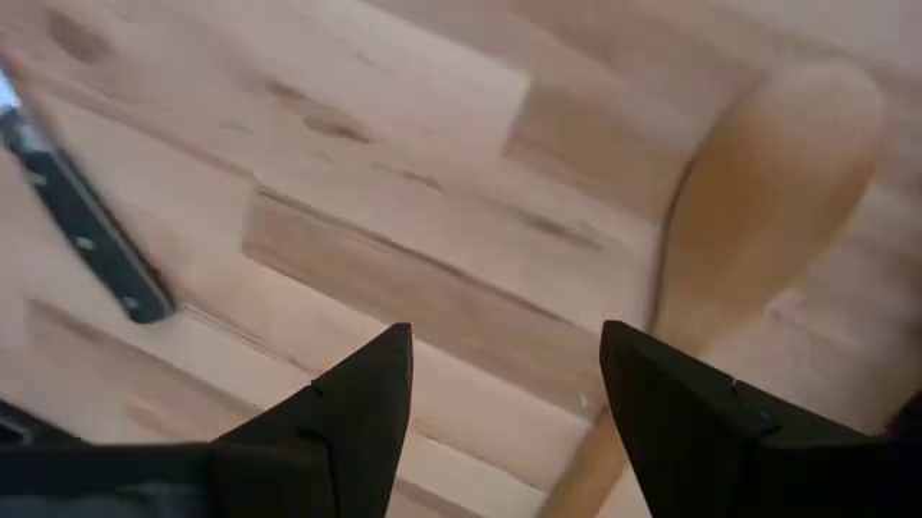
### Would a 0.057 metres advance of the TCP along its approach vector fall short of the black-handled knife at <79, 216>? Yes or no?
yes

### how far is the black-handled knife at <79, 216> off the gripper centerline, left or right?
From here, 211 millimetres left.

